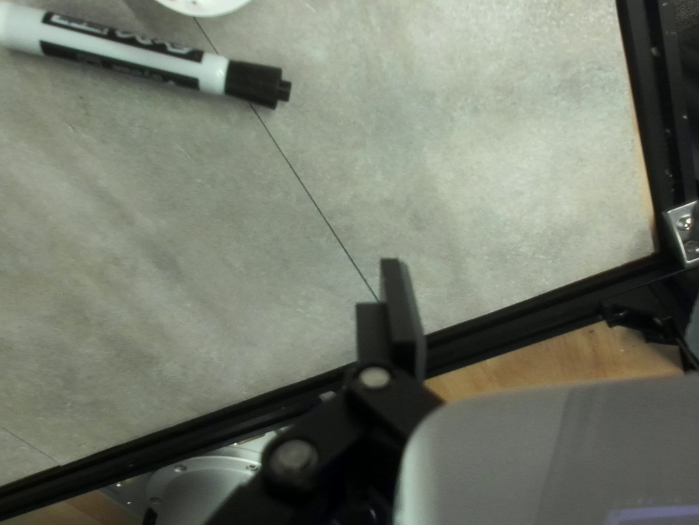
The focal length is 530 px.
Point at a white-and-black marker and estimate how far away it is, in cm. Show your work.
Location: (31, 30)
Edge pixels: (134, 75), (144, 36)
Size in the image = √((144 − 134)² + (75 − 36)²) = 40 px
Real size ≈ 1.5 cm
Depth = focal length × real size / size in the image = 530 × 1.5 / 40 = 19.9 cm
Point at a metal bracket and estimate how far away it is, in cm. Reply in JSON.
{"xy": [688, 220], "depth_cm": 28.3}
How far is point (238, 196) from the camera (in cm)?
26.5
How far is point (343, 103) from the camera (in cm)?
24.1
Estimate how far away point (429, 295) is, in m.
0.310
